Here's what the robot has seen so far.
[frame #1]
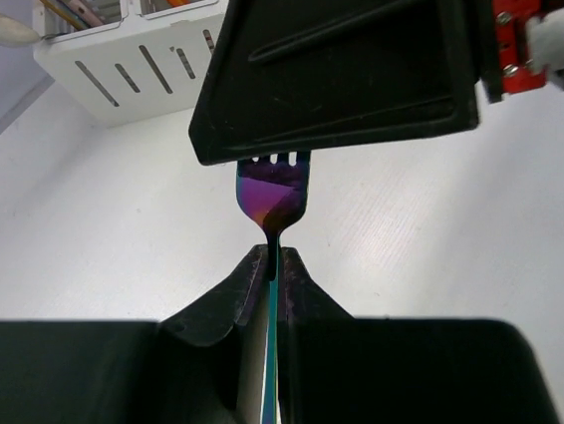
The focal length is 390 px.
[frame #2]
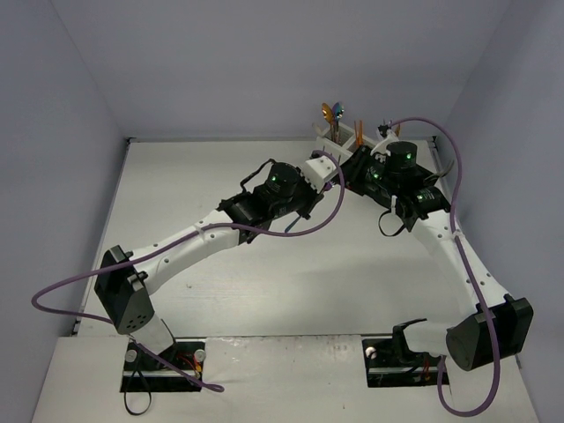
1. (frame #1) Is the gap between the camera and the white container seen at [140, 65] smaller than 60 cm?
Yes
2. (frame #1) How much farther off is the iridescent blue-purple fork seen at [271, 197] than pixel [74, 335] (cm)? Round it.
9 cm
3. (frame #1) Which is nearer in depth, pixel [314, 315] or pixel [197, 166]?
Pixel [314, 315]
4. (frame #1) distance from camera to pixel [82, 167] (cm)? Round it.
46 cm
